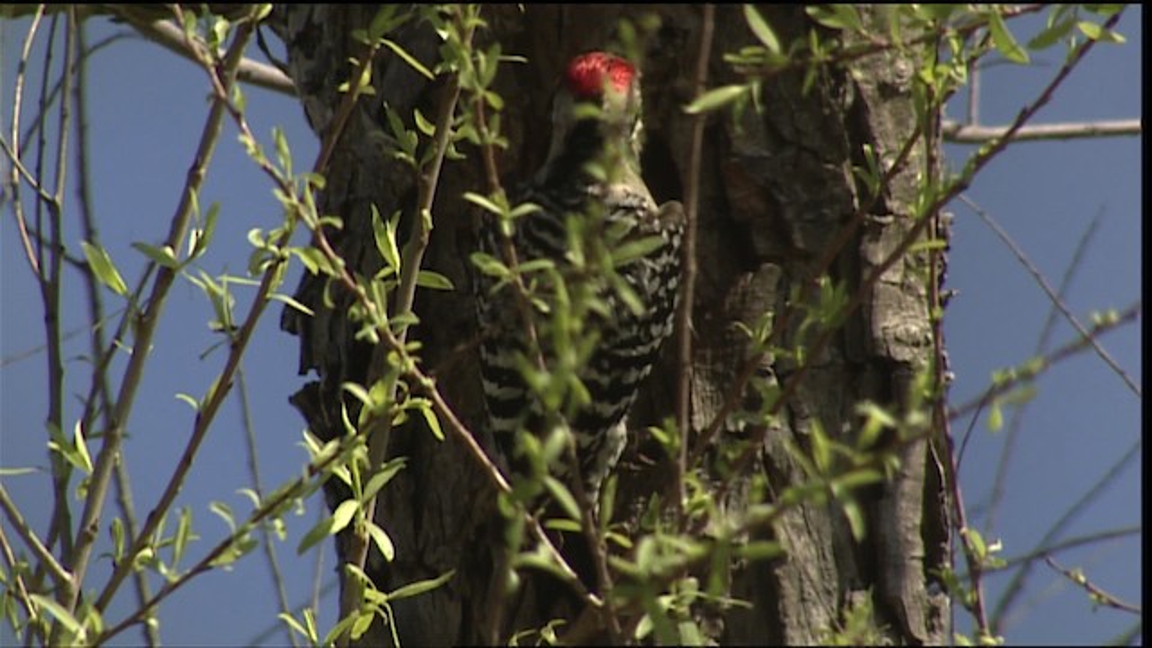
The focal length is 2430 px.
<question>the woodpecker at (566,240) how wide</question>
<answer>About 0.066 meters.</answer>
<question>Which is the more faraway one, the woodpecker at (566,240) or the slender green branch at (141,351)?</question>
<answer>The woodpecker.</answer>
